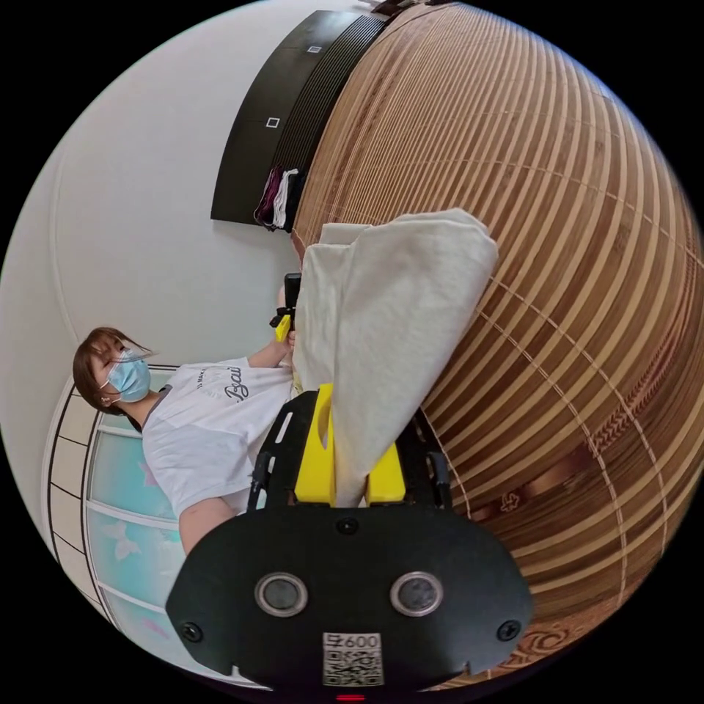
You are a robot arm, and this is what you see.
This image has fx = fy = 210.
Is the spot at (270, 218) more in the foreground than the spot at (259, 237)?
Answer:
yes
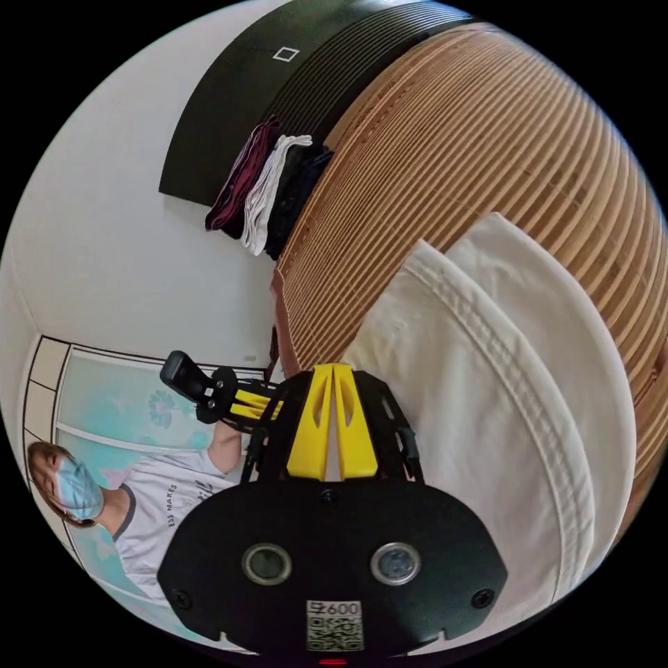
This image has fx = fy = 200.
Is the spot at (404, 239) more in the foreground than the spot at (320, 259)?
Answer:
yes
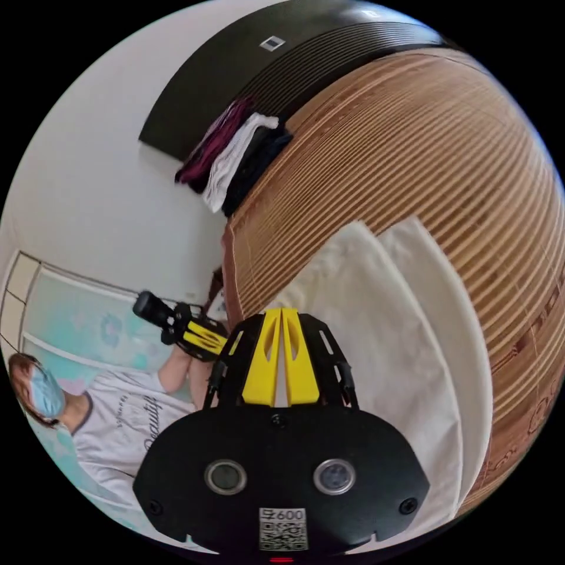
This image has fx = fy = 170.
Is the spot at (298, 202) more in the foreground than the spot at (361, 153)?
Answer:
no
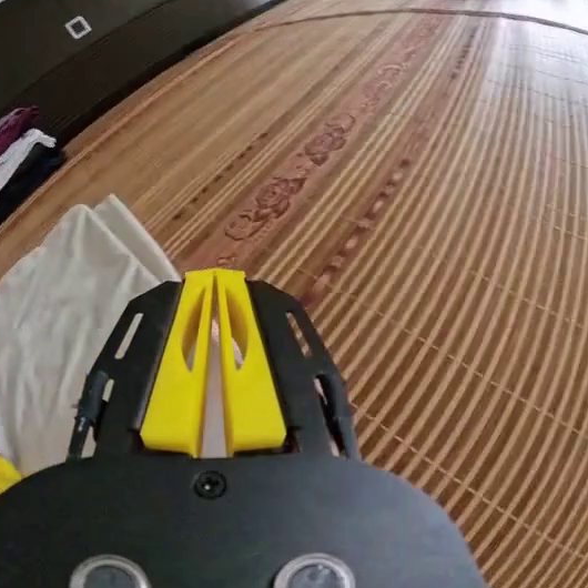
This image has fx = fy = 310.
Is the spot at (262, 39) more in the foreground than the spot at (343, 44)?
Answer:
no
